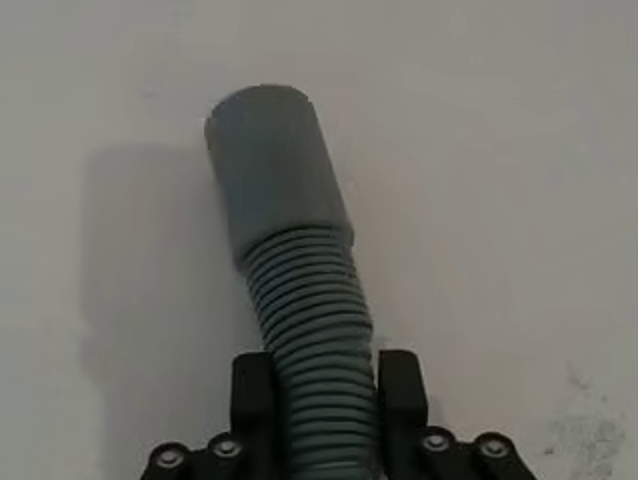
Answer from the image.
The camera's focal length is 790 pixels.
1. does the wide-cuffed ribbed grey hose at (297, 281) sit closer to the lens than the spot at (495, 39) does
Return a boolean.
True
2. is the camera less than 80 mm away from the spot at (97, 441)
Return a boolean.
False
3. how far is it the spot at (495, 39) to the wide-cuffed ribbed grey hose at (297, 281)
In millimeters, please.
96
